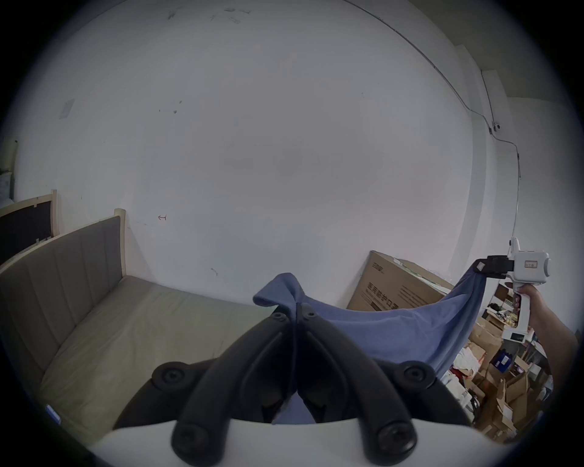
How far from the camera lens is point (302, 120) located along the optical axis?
77.2 cm

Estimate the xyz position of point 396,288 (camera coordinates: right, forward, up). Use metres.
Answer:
(0.571, 0.814, -0.299)

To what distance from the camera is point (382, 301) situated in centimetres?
87.9

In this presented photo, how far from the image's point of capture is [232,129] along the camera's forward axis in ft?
2.334

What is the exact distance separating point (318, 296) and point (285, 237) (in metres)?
0.470

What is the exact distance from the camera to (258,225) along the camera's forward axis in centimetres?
86.9

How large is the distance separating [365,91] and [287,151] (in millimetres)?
686

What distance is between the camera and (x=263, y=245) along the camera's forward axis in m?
0.902

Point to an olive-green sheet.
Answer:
(132, 328)

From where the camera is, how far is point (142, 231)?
717 millimetres

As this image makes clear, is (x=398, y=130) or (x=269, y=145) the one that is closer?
(x=269, y=145)

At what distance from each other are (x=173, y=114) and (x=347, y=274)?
138.8cm

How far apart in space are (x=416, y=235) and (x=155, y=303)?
70.65 inches

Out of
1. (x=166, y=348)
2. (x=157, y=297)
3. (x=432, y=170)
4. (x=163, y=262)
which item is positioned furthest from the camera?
(x=432, y=170)

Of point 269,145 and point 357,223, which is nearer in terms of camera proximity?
point 269,145

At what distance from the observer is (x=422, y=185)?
1058 millimetres

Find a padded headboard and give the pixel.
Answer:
[63, 265]

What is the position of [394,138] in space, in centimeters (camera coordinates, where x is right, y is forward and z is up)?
(67.5, 90.7, 63.7)

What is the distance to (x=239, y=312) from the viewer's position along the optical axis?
33.81 inches
